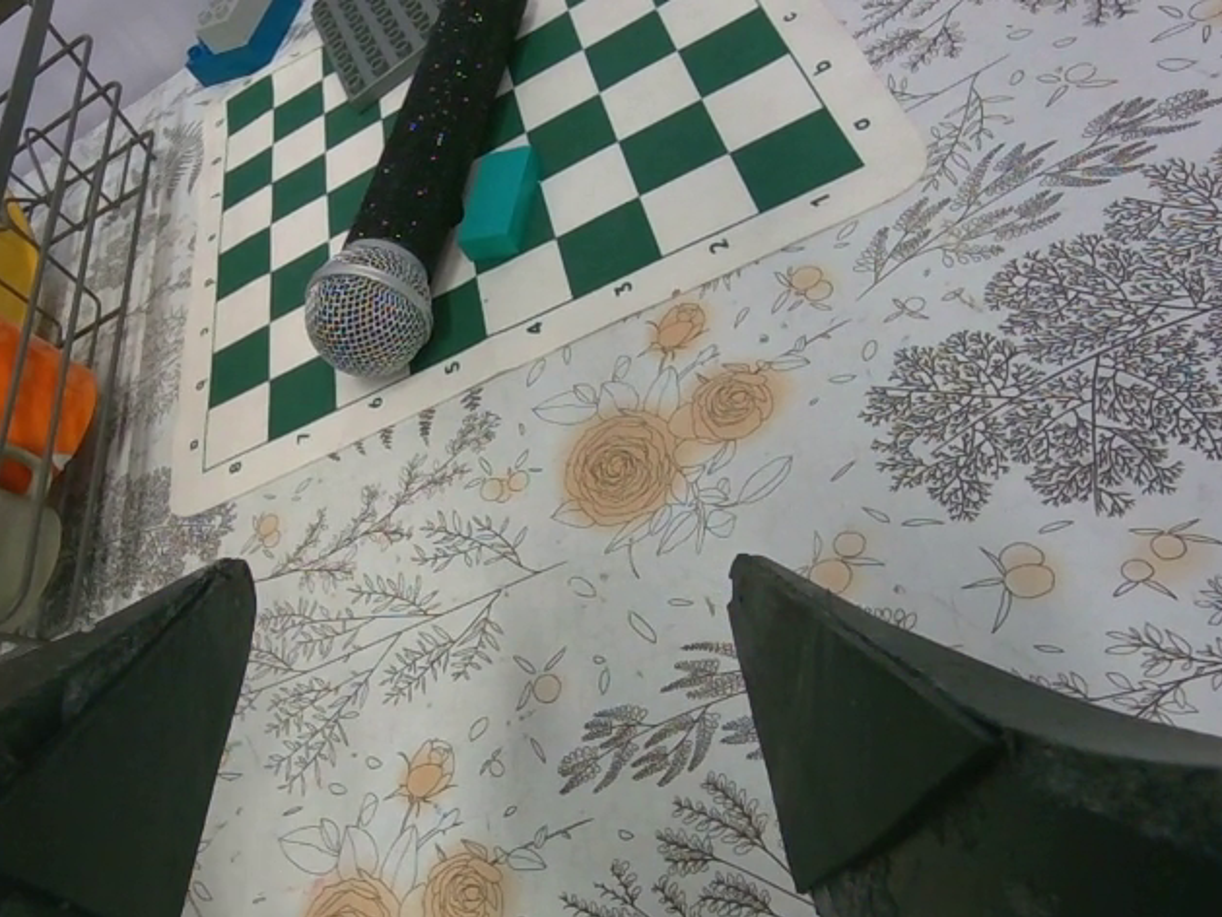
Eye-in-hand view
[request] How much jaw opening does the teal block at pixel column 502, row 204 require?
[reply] Edge to edge, the teal block at pixel column 502, row 204 spans 2.8 cm.
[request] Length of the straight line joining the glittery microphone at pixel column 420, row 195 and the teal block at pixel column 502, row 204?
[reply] The estimated distance from the teal block at pixel column 502, row 204 to the glittery microphone at pixel column 420, row 195 is 3.4 cm.
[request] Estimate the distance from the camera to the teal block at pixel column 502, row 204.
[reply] The teal block at pixel column 502, row 204 sits 35.2 cm from the camera.
